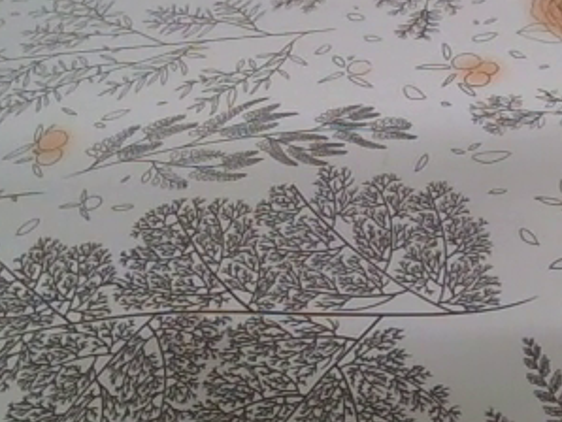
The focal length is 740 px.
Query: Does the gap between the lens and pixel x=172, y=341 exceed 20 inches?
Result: no
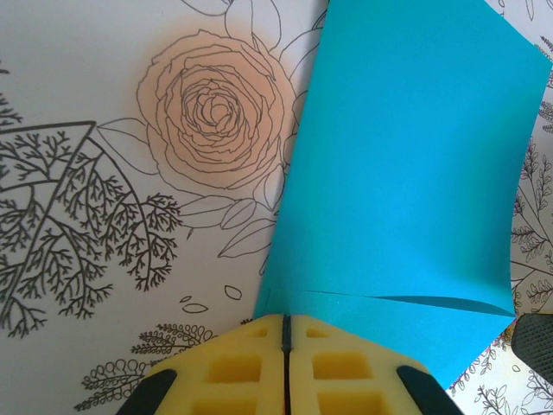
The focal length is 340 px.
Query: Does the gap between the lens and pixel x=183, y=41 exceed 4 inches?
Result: no
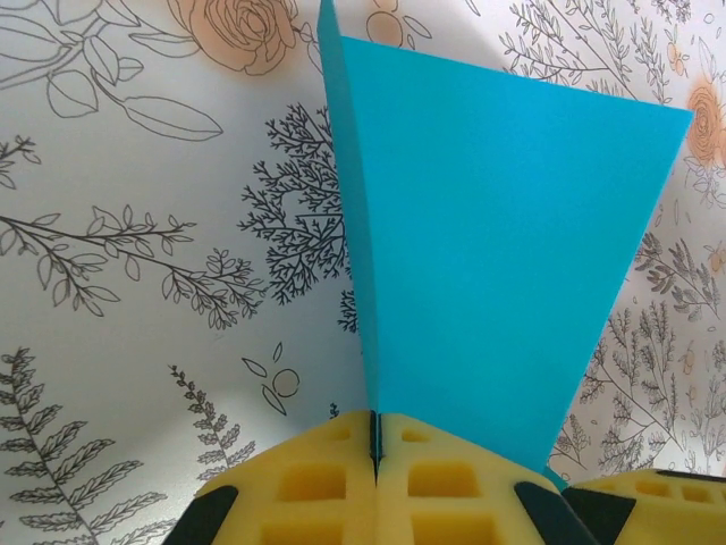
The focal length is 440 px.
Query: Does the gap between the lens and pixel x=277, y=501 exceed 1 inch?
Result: yes
